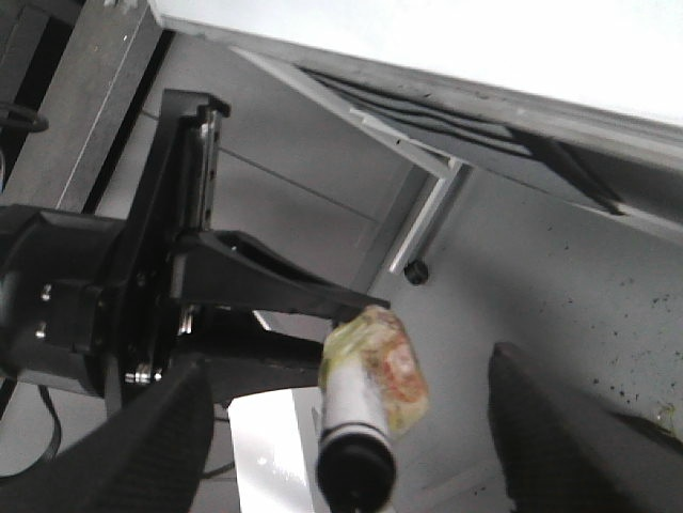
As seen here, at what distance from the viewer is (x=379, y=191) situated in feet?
4.265

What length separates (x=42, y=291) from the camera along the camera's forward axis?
17.4 centimetres

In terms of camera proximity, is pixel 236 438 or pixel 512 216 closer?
pixel 236 438

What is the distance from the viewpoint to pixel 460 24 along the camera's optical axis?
0.884 feet

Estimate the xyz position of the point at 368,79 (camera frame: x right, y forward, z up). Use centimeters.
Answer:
(1.6, 36.6, 11.6)

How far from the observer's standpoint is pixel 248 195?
1.131 metres

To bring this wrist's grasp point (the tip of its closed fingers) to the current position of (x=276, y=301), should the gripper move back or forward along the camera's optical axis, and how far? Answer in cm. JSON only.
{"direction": "forward", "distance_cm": 6.2}

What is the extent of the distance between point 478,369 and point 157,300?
111.9cm

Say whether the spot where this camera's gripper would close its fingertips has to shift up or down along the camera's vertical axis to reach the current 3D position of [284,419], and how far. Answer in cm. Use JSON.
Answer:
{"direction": "down", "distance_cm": 13.6}

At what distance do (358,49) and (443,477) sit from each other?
1090mm

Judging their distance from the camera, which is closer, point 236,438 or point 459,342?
point 236,438

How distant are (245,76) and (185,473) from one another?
99.8 centimetres

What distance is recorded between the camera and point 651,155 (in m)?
0.212

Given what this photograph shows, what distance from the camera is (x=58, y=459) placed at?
73mm

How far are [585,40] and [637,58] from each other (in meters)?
0.023

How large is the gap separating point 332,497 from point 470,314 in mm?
1215

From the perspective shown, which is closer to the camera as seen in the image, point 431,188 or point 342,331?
point 342,331

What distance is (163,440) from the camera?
86 millimetres

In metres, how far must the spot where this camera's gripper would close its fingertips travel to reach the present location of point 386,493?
0.028

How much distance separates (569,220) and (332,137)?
0.552 m

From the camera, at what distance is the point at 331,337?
6.62 inches

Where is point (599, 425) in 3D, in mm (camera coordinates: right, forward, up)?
(38, 79, -27)

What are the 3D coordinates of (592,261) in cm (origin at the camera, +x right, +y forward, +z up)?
(51.1, 108.8, -3.3)

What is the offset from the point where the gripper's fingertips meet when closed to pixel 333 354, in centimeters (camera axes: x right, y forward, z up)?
(-0.4, 3.3, 0.0)

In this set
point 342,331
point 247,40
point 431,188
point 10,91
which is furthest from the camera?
point 431,188

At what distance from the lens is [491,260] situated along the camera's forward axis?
4.141 ft

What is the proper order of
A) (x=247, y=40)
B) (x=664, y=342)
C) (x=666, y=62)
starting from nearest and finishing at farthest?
(x=666, y=62), (x=247, y=40), (x=664, y=342)
